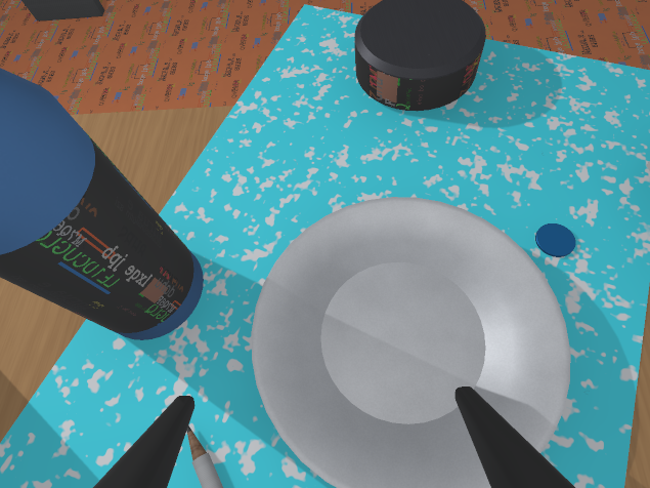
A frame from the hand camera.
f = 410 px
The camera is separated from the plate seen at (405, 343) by 8in.
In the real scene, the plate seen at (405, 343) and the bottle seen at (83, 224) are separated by 6in, point to point.
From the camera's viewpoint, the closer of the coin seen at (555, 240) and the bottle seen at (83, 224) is the bottle.
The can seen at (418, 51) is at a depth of 10in.
